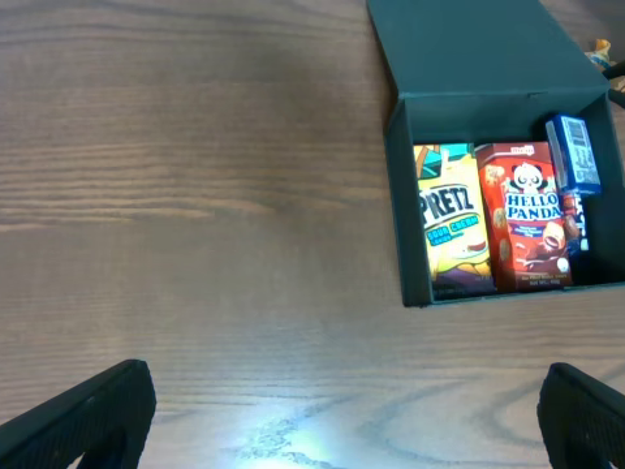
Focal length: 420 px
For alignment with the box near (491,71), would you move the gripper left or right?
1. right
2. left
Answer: 1. right
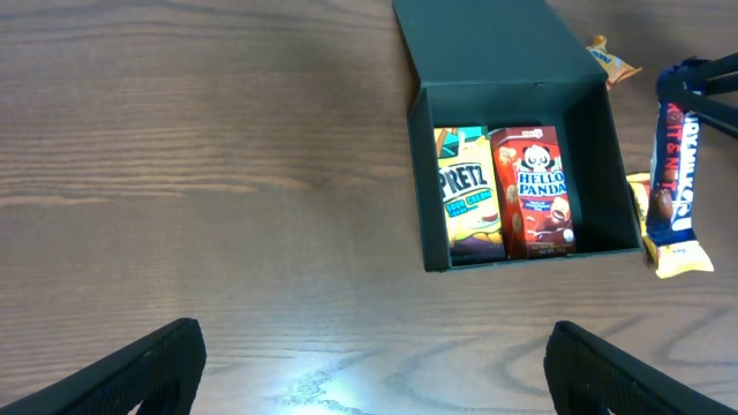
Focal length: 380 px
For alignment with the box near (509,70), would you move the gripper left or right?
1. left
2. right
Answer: 2. right
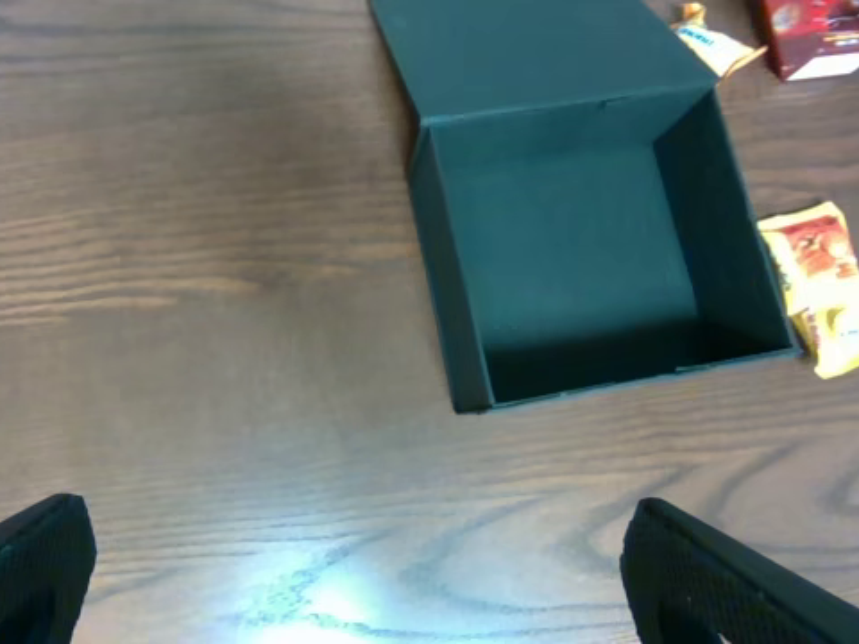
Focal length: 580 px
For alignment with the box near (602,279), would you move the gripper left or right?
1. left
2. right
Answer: 2. right
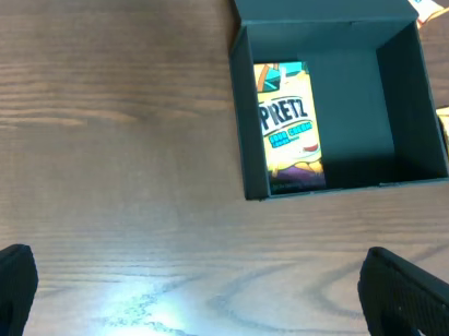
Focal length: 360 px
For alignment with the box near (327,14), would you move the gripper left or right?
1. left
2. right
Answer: 2. right
